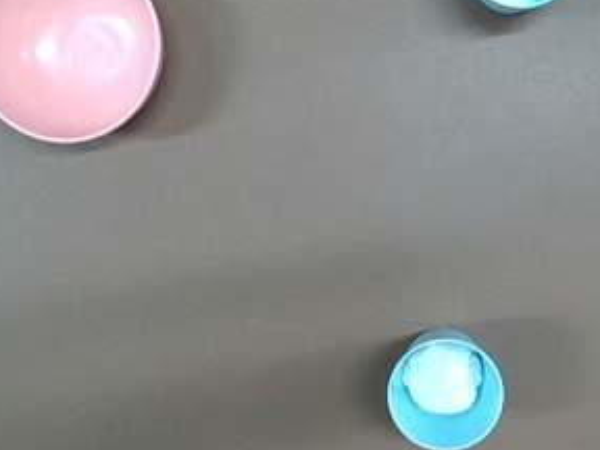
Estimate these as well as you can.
<question>i need the depth for the pale cup at pixel x=448, y=390
No need to be exact.</question>
<answer>Around 23 inches.</answer>
<question>Depth of point x=342, y=78 from the viewer? No need to be exact.</question>
<answer>Around 23 inches.</answer>
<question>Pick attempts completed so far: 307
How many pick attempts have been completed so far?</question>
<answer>So far, 307 pick attempts have been completed.</answer>
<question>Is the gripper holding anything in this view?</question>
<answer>Nothing that can be seen</answer>
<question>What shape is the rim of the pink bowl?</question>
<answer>Round</answer>
<question>How far is point x=61, y=261 from where the picture was taken? No need to be exact.</question>
<answer>Around 25 inches.</answer>
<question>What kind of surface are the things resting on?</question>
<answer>They are on a plain, dark grey surface.</answer>
